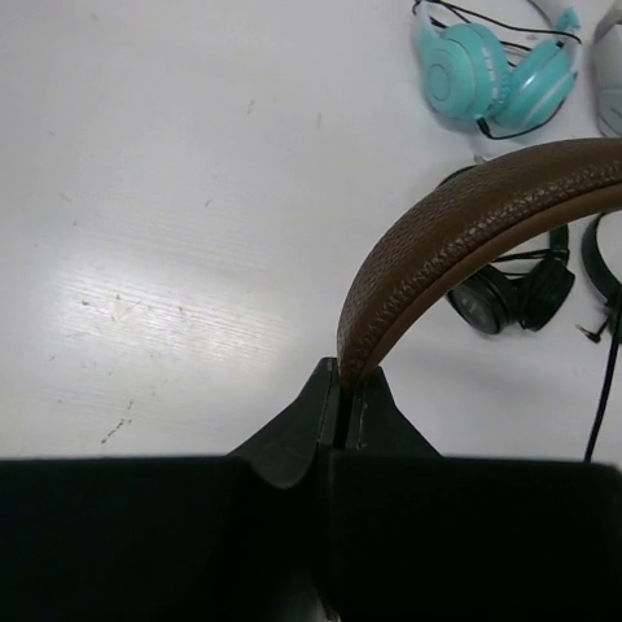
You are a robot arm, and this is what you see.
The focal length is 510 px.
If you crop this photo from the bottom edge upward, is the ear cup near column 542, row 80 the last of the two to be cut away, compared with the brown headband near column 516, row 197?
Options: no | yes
yes

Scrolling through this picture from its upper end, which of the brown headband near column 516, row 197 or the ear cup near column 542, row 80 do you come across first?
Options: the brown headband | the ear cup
the ear cup

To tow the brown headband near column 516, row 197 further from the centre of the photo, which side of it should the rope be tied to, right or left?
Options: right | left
right

